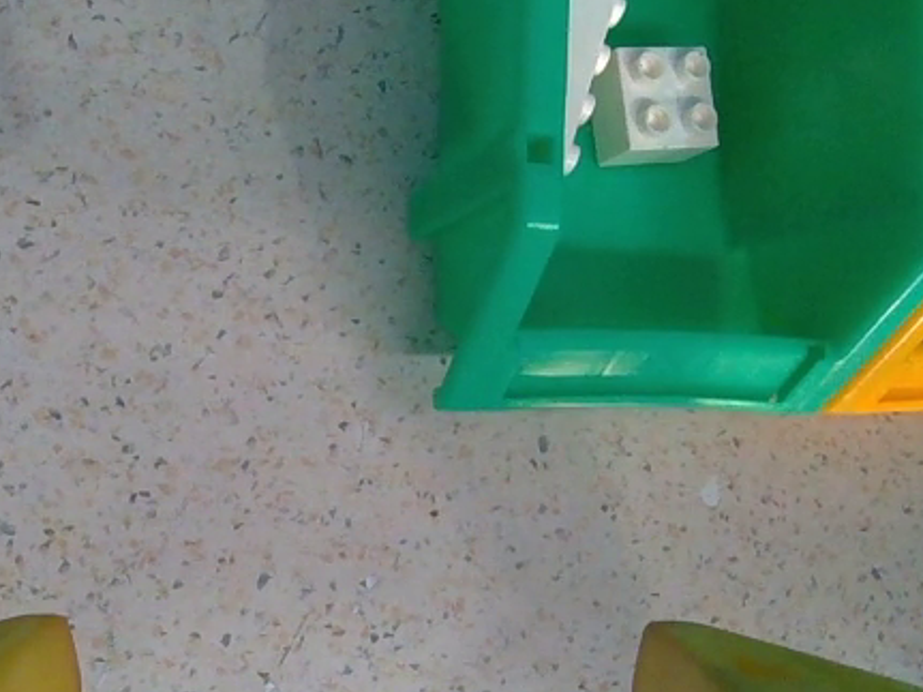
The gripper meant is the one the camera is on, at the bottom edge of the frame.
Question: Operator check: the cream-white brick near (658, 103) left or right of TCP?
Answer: right

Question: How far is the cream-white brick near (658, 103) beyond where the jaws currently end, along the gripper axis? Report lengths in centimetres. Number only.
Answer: 19.2

